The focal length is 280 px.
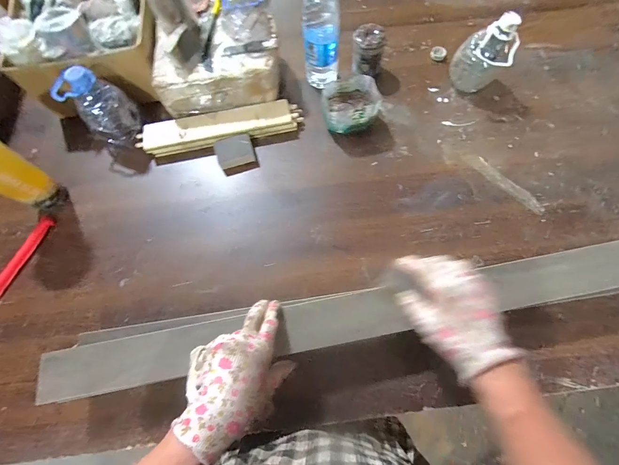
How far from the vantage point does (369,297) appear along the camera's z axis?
394mm

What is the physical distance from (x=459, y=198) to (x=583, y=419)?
3.927 feet

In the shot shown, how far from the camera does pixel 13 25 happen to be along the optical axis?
18.39 inches

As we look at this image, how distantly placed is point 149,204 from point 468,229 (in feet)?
1.92

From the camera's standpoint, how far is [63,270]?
0.48 m

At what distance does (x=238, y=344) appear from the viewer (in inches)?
12.63

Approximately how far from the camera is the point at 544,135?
557 mm

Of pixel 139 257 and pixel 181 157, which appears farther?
pixel 181 157

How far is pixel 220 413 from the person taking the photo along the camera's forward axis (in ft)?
0.94

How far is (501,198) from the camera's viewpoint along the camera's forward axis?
0.52 m

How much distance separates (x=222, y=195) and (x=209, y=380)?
1.101ft

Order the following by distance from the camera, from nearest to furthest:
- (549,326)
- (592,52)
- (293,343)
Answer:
(293,343), (549,326), (592,52)

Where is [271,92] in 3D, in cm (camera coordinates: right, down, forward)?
(-7.2, -26.9, 54.6)

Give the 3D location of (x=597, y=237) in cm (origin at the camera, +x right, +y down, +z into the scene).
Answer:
(49.4, 0.8, 48.9)

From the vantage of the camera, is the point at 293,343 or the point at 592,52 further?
the point at 592,52

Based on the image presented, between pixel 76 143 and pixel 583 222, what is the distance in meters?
0.96

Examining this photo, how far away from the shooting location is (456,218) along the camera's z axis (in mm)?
507

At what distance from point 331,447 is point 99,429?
34.9 cm

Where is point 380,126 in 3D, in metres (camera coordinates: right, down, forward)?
(0.142, -0.214, 0.574)

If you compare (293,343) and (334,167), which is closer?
(293,343)

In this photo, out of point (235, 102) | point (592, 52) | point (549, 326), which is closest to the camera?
point (549, 326)

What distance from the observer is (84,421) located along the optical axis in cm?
42.5

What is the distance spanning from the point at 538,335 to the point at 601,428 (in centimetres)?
110.0
